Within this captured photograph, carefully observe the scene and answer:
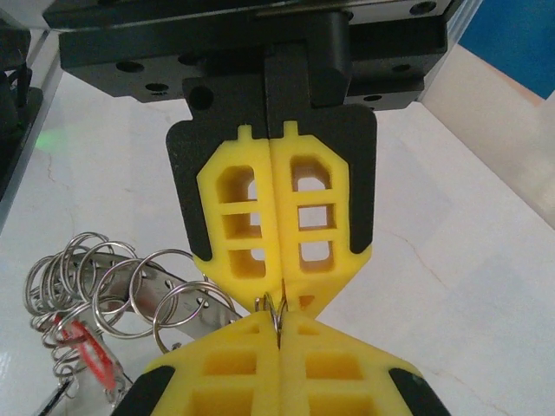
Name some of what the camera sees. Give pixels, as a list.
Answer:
- keyring [173, 299]
- red-headed key [87, 351]

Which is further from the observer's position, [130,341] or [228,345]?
[130,341]

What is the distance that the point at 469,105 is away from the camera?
0.70m

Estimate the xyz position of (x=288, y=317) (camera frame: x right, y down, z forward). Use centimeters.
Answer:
(0.3, 2.8, 8.5)

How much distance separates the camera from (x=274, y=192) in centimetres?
8.8

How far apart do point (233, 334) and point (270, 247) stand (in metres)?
0.03

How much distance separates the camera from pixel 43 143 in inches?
14.51

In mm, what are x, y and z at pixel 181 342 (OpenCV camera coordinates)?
(-71, 102, 256)

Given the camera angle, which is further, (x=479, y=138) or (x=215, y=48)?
(x=479, y=138)

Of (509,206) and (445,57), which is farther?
(445,57)

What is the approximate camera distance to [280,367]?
0.07 metres

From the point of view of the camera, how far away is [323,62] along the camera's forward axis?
0.08m

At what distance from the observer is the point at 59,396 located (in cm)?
20.9

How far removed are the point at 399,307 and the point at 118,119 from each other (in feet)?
1.31

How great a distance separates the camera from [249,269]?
0.332 feet

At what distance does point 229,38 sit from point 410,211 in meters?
0.43

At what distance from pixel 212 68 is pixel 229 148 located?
2.1 centimetres

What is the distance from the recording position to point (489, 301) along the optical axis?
37.1 centimetres
